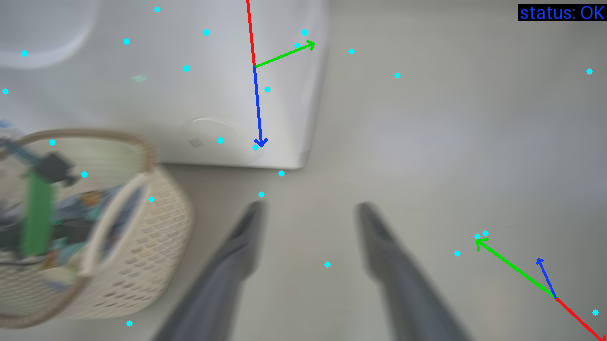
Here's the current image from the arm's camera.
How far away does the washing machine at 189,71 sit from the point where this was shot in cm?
about 23.6 centimeters

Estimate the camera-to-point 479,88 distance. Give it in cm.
about 44.9 centimeters

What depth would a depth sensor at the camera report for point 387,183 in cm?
about 36.1 centimeters

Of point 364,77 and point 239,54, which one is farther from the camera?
point 364,77

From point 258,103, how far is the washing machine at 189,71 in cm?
about 7.5 centimeters

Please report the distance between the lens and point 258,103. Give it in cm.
about 26.1 centimeters

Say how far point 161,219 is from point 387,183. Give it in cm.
about 31.2 centimeters

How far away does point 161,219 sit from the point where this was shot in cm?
about 28.3 centimeters

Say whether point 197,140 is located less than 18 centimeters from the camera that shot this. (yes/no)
no

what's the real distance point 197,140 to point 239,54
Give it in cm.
about 16.9 centimeters

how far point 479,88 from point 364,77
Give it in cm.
about 22.3 centimeters

